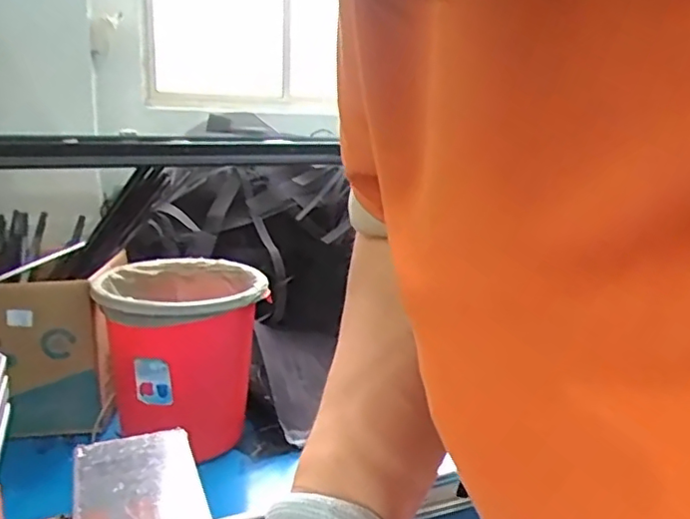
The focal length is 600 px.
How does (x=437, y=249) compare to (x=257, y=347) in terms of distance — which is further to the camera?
(x=257, y=347)

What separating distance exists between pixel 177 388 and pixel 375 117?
5.281 feet

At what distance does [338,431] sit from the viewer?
0.281 m

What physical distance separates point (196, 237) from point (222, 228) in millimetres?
137

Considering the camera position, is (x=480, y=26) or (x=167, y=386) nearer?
(x=480, y=26)

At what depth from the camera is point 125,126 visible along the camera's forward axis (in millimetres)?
2662

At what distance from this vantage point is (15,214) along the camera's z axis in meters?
2.101

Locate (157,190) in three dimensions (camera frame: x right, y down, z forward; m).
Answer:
(-0.730, -0.269, 2.346)

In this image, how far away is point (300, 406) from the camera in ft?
6.765

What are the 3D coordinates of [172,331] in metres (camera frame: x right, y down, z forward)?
(-0.462, 0.194, 1.623)

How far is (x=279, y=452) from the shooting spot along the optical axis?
6.130ft

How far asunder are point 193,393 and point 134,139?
825 mm

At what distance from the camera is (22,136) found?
5.963 ft

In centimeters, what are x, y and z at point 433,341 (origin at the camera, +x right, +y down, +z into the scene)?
(3.0, 2.8, 20.6)

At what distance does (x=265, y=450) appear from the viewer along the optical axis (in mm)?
1910

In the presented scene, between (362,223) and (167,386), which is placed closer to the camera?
(362,223)

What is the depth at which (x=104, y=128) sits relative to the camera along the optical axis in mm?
2411

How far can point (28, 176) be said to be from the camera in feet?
5.959

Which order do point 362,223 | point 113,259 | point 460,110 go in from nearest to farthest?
1. point 460,110
2. point 362,223
3. point 113,259

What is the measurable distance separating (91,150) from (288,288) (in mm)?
945

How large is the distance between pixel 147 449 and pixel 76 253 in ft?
5.473

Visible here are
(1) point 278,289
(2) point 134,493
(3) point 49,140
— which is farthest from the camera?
(1) point 278,289

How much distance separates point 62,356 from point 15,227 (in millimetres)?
604
